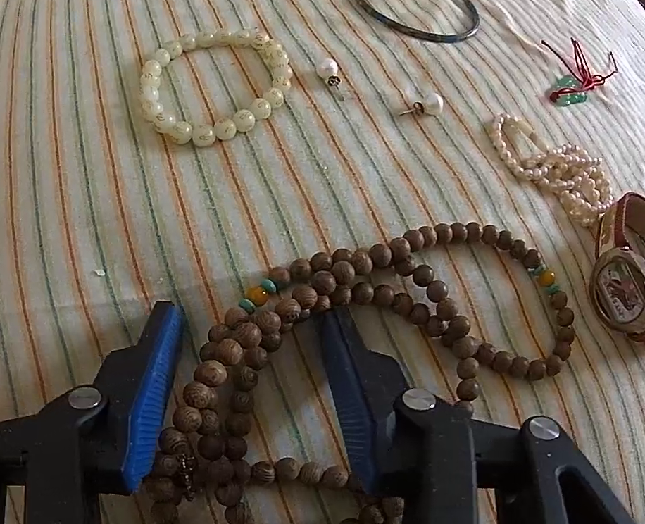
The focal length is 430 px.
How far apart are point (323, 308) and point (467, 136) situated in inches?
3.63

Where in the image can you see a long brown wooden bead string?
[388,298]

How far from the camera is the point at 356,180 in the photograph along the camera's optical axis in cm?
14.2

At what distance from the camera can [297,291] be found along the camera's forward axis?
12.0cm

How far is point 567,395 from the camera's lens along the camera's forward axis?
0.127 metres

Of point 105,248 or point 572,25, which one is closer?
point 105,248

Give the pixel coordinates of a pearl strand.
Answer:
[557,172]

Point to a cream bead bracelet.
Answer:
[215,87]

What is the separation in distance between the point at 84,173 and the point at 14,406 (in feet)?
0.258

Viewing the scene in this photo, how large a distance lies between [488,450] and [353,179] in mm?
95

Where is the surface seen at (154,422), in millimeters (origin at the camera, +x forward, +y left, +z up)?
(83, 34, -35)

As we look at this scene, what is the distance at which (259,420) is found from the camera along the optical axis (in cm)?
10.9

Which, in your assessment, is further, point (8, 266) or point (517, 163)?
point (517, 163)

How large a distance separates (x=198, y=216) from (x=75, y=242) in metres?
0.039

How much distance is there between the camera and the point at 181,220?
0.126 metres

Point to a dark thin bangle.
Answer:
(416, 3)

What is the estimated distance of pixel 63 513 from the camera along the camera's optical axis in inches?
1.88

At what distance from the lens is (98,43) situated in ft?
0.488

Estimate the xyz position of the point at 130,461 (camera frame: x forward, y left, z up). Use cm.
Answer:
(6.7, 3.2, -3.7)

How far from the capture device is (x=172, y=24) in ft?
0.523

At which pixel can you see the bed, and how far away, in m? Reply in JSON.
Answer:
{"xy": [50, 158], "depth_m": 0.124}

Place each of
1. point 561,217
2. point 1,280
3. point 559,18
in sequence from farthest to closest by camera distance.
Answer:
point 559,18 > point 561,217 > point 1,280
